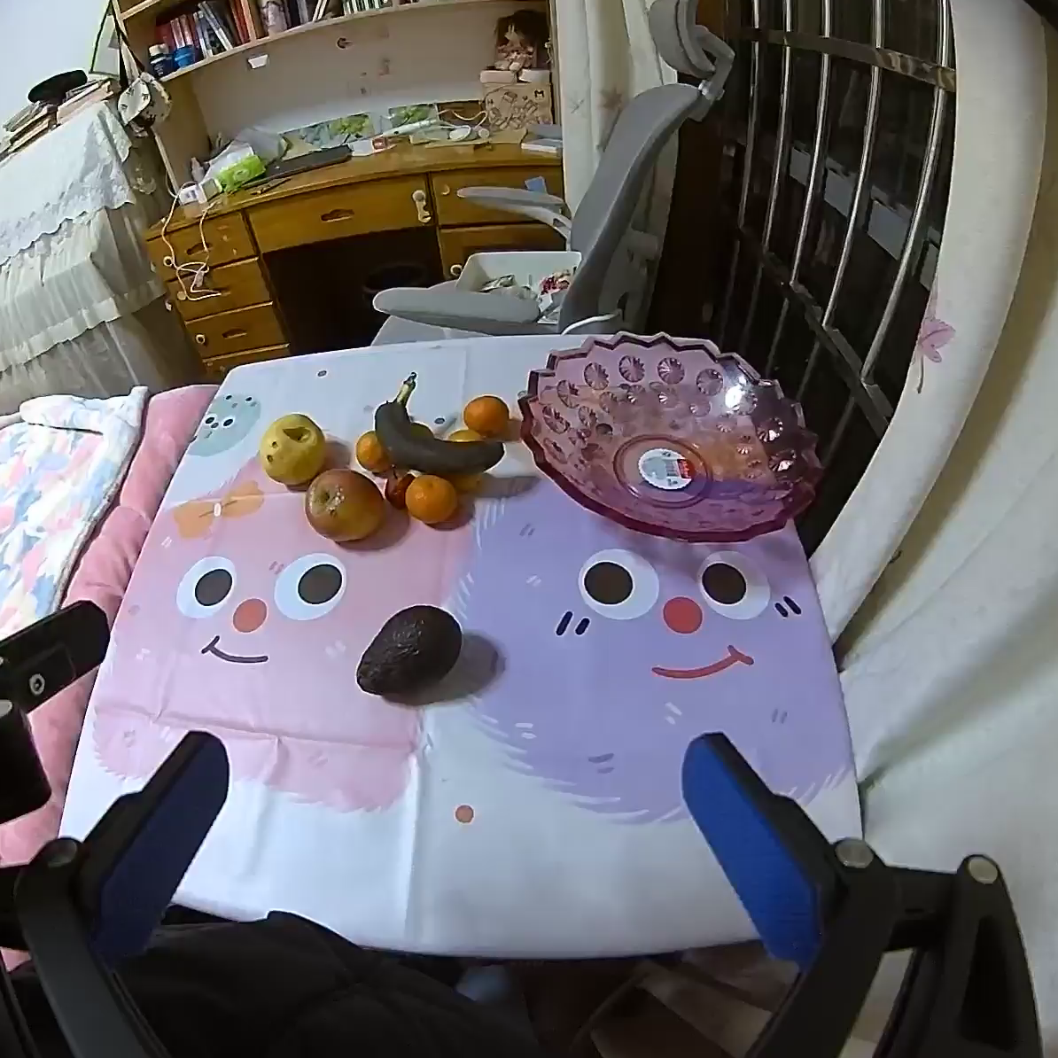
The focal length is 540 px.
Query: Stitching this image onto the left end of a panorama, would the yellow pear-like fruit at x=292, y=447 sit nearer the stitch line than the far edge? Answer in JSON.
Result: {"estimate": "no"}
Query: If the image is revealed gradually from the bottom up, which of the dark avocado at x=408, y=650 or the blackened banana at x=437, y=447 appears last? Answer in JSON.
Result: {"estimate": "the blackened banana"}
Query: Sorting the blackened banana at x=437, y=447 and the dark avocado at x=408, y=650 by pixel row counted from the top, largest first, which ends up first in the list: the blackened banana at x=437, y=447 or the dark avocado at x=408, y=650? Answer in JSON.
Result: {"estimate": "the dark avocado"}
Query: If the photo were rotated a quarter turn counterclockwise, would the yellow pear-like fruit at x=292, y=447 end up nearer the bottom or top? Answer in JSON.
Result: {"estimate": "bottom"}
